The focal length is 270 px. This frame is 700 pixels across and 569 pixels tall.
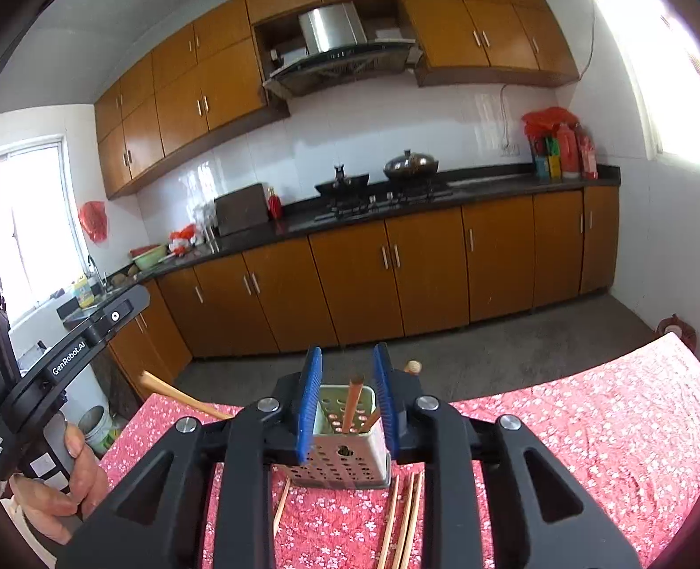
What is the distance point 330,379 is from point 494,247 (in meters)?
1.119

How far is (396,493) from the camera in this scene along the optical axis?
0.850 feet

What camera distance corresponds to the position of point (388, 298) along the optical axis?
1.439m

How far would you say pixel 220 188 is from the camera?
1.852 m

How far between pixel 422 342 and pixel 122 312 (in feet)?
5.015

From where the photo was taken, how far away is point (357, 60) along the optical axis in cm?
113.0

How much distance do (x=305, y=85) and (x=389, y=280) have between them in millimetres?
1314

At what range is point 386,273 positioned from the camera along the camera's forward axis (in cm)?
138.3

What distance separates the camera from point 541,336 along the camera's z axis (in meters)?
1.241

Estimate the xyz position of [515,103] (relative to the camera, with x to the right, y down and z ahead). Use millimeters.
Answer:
(1192, -1301, 1374)

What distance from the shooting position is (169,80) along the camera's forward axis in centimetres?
116.7

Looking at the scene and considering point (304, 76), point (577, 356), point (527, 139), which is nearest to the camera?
point (577, 356)

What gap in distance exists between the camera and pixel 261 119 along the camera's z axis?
1.477 meters

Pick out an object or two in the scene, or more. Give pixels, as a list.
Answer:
- red floral tablecloth (570, 421)

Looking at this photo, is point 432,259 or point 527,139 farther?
point 527,139

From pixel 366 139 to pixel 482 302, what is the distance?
4.127ft

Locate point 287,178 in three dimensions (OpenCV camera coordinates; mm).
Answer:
(-437, -742, 1786)

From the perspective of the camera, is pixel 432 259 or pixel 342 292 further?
pixel 342 292
